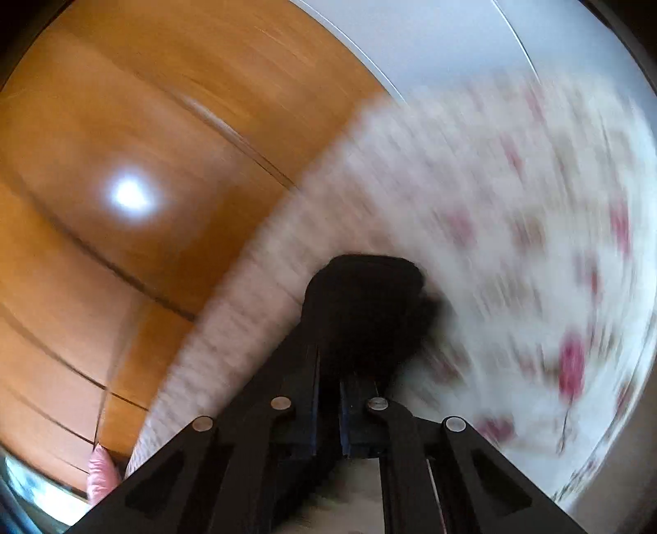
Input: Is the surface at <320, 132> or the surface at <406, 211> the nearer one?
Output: The surface at <406, 211>
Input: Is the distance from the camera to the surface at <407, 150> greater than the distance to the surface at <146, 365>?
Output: Nope
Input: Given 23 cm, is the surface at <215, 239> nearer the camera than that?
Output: Nope
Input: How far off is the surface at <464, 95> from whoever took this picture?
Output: 23.5 cm
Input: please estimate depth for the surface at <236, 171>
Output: 47.5 cm
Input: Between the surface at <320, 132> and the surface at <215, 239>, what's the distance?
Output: 34.1 cm
